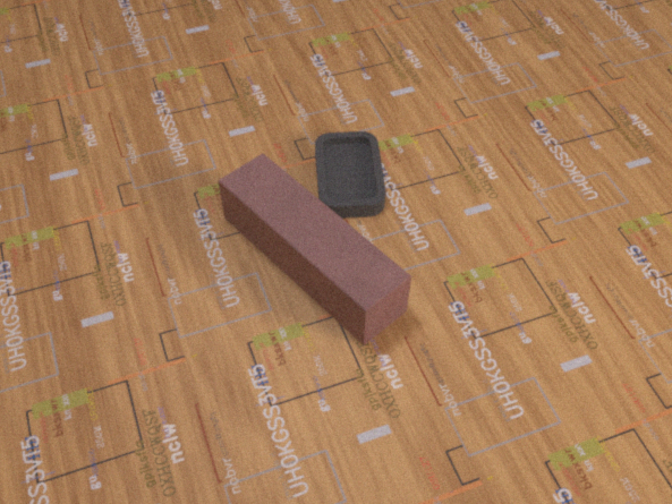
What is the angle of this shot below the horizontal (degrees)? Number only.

52

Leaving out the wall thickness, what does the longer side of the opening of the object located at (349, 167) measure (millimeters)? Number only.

76

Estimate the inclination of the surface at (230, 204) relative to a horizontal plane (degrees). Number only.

90

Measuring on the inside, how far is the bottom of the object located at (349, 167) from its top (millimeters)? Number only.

8

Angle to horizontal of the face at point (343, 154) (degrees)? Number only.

0

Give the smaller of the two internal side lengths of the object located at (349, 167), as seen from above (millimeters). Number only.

43

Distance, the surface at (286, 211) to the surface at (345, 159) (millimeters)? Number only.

116

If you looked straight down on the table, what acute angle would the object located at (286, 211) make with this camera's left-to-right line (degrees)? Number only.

47

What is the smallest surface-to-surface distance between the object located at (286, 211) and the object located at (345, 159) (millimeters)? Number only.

19

